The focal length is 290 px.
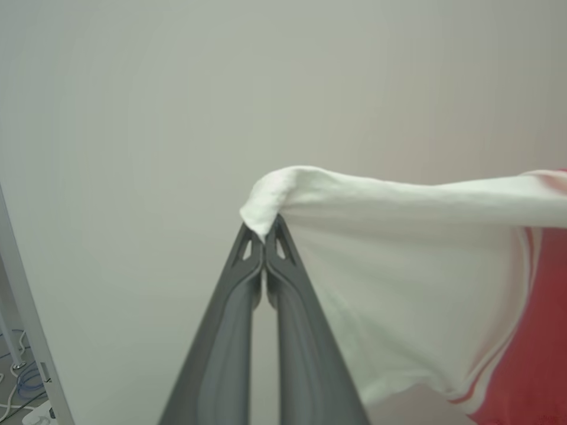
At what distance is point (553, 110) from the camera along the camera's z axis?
28.2 centimetres

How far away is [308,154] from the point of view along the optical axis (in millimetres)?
285

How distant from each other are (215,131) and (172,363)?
282mm

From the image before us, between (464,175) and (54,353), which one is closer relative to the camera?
(464,175)

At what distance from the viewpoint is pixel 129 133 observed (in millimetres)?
274

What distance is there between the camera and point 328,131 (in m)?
0.280

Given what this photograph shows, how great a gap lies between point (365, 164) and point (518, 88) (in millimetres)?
153

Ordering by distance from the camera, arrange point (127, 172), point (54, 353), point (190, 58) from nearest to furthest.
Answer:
point (190, 58) < point (127, 172) < point (54, 353)

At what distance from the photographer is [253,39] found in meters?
0.256

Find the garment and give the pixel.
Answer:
(406, 284)

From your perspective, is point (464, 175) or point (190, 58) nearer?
point (190, 58)

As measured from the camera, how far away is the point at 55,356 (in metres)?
0.342

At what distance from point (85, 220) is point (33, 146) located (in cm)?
9.6

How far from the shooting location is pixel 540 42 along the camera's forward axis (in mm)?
267

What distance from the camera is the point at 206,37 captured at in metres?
0.253

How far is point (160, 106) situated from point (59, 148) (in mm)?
122

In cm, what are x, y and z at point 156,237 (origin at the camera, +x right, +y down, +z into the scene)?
(-13.9, 2.7, 30.3)

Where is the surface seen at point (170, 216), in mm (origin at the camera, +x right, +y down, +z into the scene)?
(-121, 5, 298)
